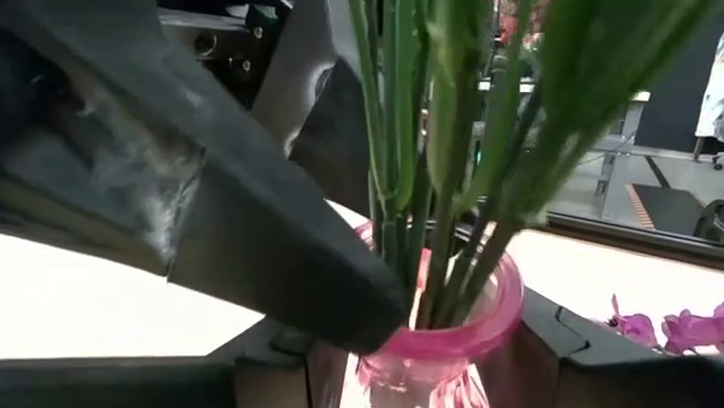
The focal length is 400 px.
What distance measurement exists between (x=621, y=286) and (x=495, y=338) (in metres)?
0.318

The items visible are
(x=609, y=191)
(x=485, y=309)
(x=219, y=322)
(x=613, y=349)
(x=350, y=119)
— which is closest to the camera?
(x=613, y=349)

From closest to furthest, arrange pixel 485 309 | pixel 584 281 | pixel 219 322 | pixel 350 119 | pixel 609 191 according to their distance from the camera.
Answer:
pixel 485 309
pixel 350 119
pixel 219 322
pixel 584 281
pixel 609 191

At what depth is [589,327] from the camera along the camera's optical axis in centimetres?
6.5

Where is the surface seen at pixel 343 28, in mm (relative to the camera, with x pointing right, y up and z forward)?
(-5, 45, 103)

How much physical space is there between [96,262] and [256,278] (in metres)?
0.357

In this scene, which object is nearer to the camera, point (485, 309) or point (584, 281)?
point (485, 309)

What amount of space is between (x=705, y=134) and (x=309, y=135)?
5.736 meters

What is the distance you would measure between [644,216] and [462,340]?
131.46 inches

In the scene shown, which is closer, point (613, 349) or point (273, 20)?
point (613, 349)

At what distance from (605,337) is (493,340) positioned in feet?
0.060

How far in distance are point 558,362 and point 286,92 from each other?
3.58 inches

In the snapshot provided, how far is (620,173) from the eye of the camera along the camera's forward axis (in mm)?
2885

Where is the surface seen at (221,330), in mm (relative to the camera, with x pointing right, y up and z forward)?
(-94, -84, 265)

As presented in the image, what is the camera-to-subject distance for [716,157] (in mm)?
4131

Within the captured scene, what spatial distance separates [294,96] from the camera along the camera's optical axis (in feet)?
0.356

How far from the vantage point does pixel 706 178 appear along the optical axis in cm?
363.0

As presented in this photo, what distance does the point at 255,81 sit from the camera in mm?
122

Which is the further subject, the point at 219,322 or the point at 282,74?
the point at 219,322

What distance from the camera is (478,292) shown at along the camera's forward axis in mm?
78

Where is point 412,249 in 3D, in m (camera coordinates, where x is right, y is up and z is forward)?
(0.010, -0.009, 0.078)

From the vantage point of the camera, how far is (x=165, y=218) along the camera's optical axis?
0.192 ft

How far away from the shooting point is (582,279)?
330 millimetres
